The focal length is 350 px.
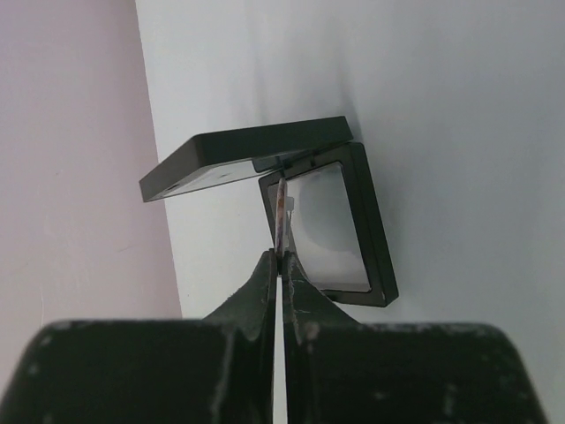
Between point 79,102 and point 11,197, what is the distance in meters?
0.107

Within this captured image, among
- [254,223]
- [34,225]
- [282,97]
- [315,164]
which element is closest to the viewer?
[315,164]

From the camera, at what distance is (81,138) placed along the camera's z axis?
1.099 feet

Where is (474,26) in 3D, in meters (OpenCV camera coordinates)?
(0.057, -0.057, 0.102)

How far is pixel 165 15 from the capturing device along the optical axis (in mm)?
268

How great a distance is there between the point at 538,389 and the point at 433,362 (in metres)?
0.108

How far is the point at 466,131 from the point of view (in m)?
0.110

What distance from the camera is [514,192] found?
10.3cm

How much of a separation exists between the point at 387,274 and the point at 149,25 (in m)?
0.292

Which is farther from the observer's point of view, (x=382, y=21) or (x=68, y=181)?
(x=68, y=181)

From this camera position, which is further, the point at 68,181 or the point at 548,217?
the point at 68,181

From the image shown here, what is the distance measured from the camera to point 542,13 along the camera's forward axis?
0.090 metres

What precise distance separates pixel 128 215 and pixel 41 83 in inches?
5.69

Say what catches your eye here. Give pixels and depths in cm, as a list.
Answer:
- open black case [256,148]: 11.4 cm

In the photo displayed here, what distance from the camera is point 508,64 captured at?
9.7cm

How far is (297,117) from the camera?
170 millimetres

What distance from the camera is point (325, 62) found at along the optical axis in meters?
0.150

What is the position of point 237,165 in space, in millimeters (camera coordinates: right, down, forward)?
(-17, -17, 120)
